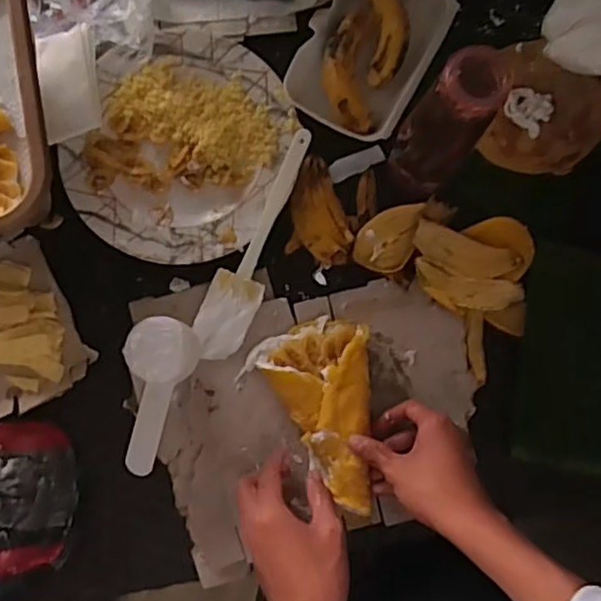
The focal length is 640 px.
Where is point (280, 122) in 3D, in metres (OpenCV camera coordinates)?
(-0.019, -0.173, 0.625)

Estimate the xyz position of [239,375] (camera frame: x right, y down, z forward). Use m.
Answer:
(-0.057, 0.071, 0.604)

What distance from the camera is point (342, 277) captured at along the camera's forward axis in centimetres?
62.1

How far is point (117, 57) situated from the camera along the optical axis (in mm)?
622

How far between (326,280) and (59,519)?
0.33m

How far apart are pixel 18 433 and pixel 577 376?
1.727 ft

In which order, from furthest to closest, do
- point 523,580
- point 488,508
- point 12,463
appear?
point 12,463 → point 488,508 → point 523,580

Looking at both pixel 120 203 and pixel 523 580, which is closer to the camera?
pixel 523 580

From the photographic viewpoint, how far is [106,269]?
616 mm

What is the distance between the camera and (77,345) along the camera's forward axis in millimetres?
600

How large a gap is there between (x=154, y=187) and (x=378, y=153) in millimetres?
222

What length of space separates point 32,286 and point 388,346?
1.121 feet

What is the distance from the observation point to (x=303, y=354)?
0.60 m

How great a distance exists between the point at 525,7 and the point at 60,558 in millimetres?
705

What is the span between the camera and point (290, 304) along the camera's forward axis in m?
0.61

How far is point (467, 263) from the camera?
619 mm

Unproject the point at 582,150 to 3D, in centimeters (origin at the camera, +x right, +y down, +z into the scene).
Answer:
(28.4, -15.1, 65.0)

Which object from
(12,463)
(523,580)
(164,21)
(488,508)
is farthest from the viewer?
(164,21)

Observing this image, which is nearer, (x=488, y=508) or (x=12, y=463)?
(x=488, y=508)

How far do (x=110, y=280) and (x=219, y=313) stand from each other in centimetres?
11.2

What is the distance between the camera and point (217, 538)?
58.3 cm

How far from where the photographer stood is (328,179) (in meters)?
0.63
